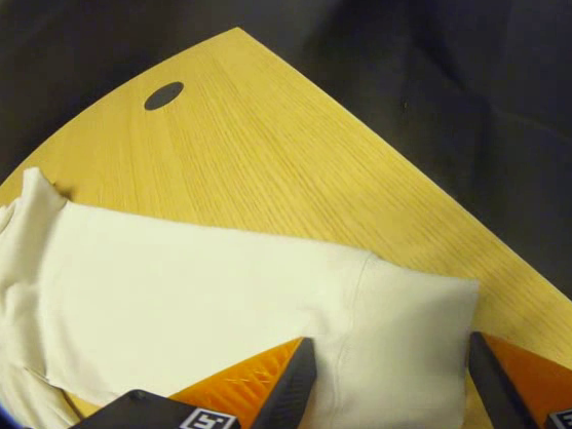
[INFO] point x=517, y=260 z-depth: 15.7 cm
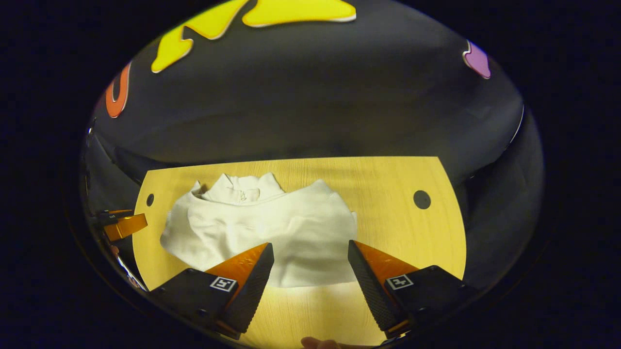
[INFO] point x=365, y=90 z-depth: 24.9 cm
